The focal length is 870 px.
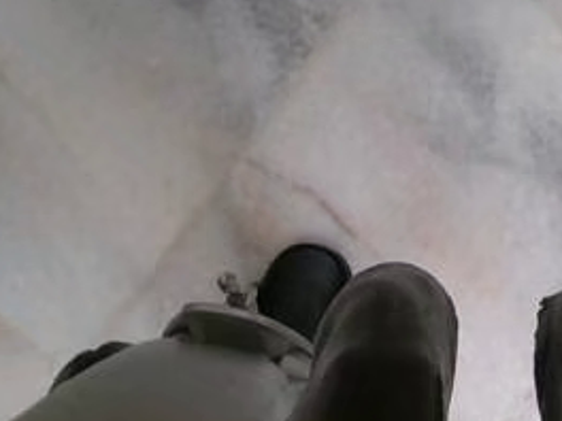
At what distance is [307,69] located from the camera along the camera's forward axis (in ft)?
2.090

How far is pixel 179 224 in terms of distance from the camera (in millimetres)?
650

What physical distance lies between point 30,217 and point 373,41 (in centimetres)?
27.8

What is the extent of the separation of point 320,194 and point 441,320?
555 millimetres

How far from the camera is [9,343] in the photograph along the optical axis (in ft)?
2.165

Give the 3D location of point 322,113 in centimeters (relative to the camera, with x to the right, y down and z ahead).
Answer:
(3.1, -7.0, 63.8)

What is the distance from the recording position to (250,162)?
64.4 cm

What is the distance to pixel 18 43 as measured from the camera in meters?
0.660

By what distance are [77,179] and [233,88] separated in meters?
0.130

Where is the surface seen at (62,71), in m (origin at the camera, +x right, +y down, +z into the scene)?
(-0.153, -0.098, 0.658)

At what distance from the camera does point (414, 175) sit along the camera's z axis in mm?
635

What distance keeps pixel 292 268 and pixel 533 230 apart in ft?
0.594

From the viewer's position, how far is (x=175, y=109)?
649mm

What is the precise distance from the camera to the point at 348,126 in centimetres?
63.8

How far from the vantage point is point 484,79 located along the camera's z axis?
2.054 ft

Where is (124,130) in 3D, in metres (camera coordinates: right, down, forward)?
(-0.110, -0.056, 0.653)
